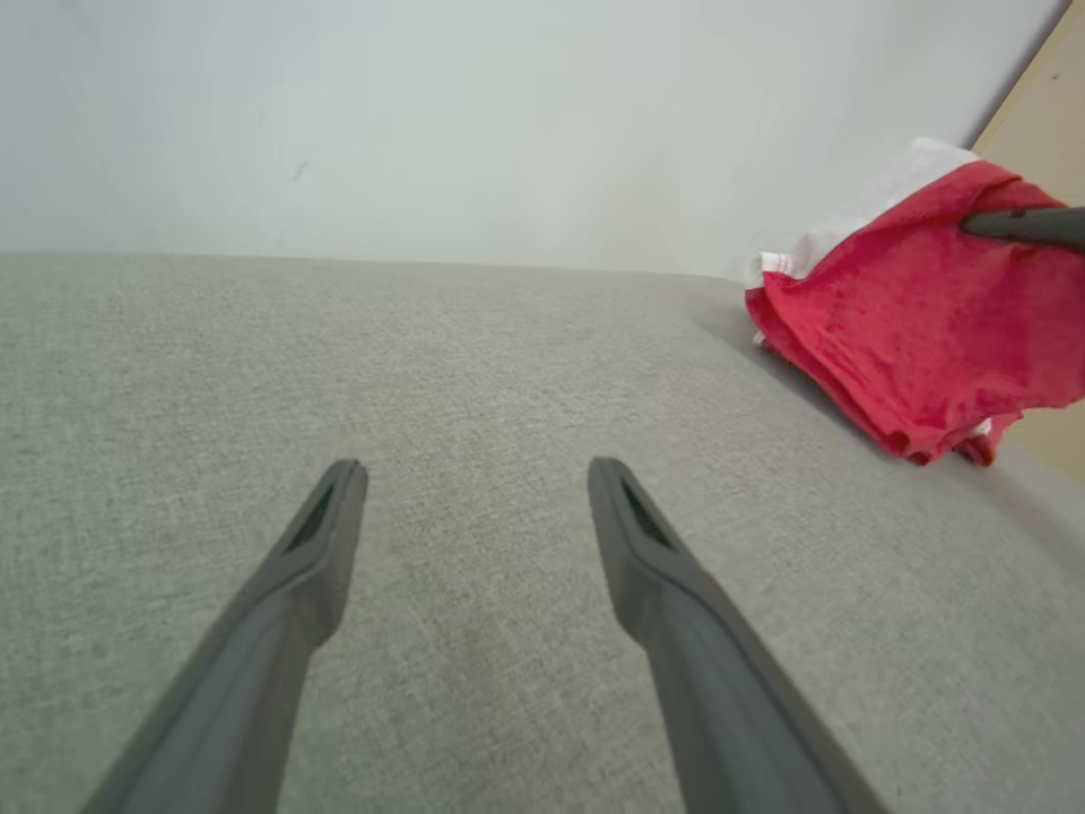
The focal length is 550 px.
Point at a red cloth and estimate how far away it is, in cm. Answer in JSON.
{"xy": [953, 329], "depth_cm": 29.3}
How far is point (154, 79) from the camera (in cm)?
37.7
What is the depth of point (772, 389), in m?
0.316
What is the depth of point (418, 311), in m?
0.270
